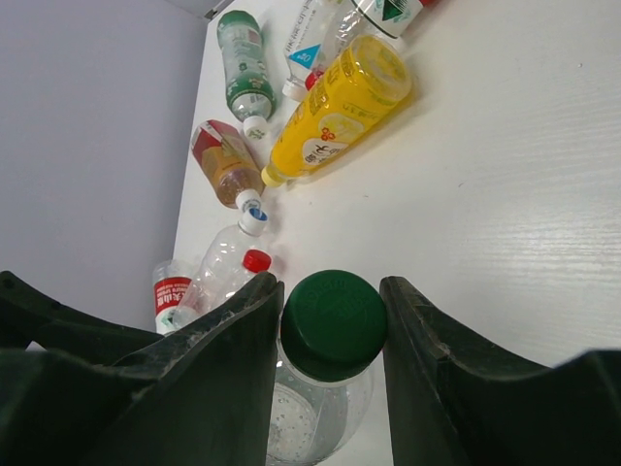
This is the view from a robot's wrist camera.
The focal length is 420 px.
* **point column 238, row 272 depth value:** 532 mm.
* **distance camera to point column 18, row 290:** 293 mm.
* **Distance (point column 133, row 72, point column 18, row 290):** 633 mm.
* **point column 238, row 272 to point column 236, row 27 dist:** 357 mm.
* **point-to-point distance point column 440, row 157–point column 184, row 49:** 705 mm.
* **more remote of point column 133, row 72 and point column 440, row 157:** Point column 133, row 72.
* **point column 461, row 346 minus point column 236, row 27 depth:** -531 mm.
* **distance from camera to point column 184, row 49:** 869 mm.
